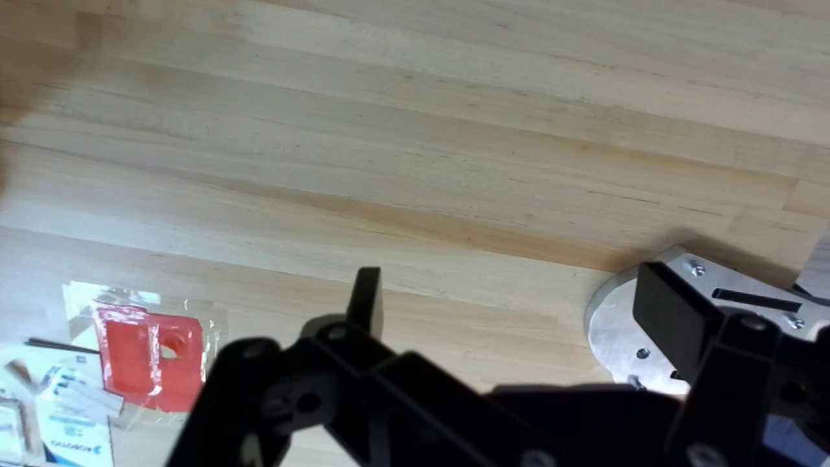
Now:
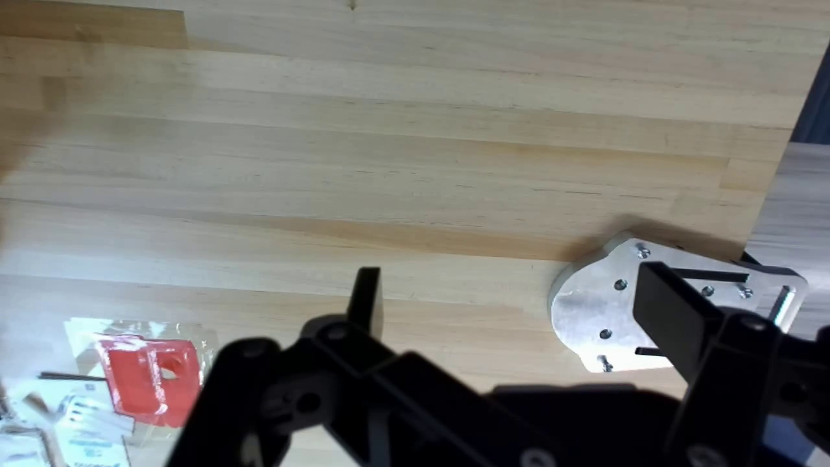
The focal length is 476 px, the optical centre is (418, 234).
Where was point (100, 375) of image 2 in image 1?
[93, 347]
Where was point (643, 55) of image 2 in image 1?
[726, 59]
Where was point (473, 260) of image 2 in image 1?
[513, 261]
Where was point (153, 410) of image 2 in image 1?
[146, 390]
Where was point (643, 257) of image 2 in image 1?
[696, 274]
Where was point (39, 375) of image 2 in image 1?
[26, 341]
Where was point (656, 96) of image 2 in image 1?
[733, 105]
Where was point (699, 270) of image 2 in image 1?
[752, 294]
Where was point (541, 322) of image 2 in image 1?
[575, 335]
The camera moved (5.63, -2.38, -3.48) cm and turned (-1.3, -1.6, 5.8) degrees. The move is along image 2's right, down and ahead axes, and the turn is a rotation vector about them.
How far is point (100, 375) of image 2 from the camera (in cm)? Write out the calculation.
In image 1: (93, 347)
Lens distortion: small
With the camera's turn undone = (93, 347) rotated by (1.3, 1.6, -5.8) degrees = (126, 365)
Disparity in x = 126 − 100 = 26 px
Pixels from centre = 126 − 418 = -292 px
Depth = (focal length × move right − pixels from centre × move ahead) / disparity = (476 × 5.63 − (-292) × (-3.48)) / 26 = (2679.88 − 1016.16) / 26 = 1663.72 / 26 = 64.0 cm
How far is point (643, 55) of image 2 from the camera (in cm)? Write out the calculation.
In image 1: (726, 59)
Lens distortion: small
With the camera's turn undone = (726, 59) rotated by (1.3, 1.6, -5.8) degrees = (728, 11)
Disparity in x = 728 − 643 = 85 px
Pixels from centre = 728 − 418 = 310 px
Depth = (focal length × move right − pixels from centre × move ahead) / disparity = (476 × 5.63 − 310 × (-3.48)) / 85 = (2679.88 − (-1078.8)) / 85 = 3758.68 / 85 = 44.2 cm
